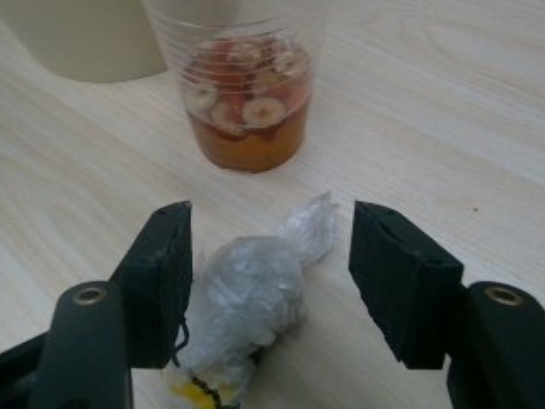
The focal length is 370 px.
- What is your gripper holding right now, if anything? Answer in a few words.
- Nothing; the jaws are open.
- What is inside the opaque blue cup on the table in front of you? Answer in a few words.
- The cup is clear, not blue.
- Which one is farther, camera-wise: the crumpled plastic wrapper at 254,293 or the point at 43,115?
- the point at 43,115
- Judging from the image, how far is the point at 155,89 from the point at 62,172?
- 63 millimetres
- Distance from camera to the point at 155,89: does it exceed 90 millimetres? Return a boolean.
- true
- How far away does the point at 62,172 sit from the point where this was shot?
- 159 millimetres
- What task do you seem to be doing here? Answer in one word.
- Grasping
